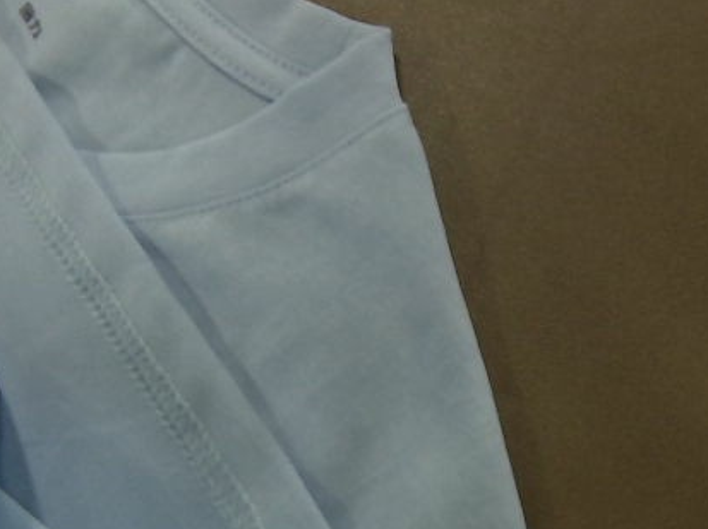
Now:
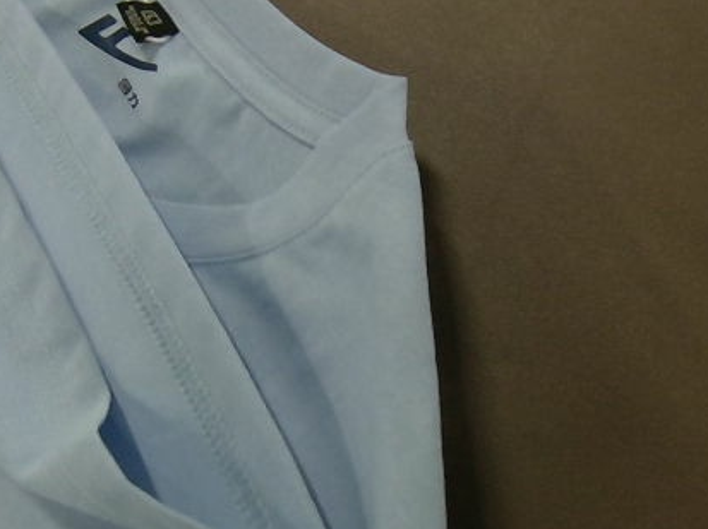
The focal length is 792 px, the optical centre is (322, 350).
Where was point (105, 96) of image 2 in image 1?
[8, 25]
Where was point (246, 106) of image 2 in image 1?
[182, 46]
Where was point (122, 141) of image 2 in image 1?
[27, 79]
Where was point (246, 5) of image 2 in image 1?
out of view
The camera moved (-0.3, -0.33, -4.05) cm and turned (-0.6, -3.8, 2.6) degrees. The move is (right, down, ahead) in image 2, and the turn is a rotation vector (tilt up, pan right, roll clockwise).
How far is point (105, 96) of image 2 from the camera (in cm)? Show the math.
Match in image 1: (8, 25)
Lens distortion: small
Corrected for the turn = (8, 25) rotated by (0.6, 3.8, -2.6) degrees = (52, 36)
Shift in y = 36 - 96 = -60 px
Pixels from centre = 36 - 350 = -314 px
Depth = (focal length * move down - pixels from centre * move ahead) / shift = (792 * (-0.33) - (-314) * (-4.05)) / (-60) = (-261.36 - 1271.7) / (-60) = -1533.06 / (-60) = 25.6 cm
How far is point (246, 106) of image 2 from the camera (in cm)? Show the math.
Match in image 1: (182, 46)
Lens distortion: small
Corrected for the turn = (182, 46) rotated by (0.6, 3.8, -2.6) degrees = (221, 45)
Shift in y = 45 - 106 = -61 px
Pixels from centre = 45 - 350 = -305 px
Depth = (focal length * move down - pixels from centre * move ahead) / shift = (792 * (-0.33) - (-305) * (-4.05)) / (-61) = (-261.36 - 1235.25) / (-61) = -1496.61 / (-61) = 24.5 cm
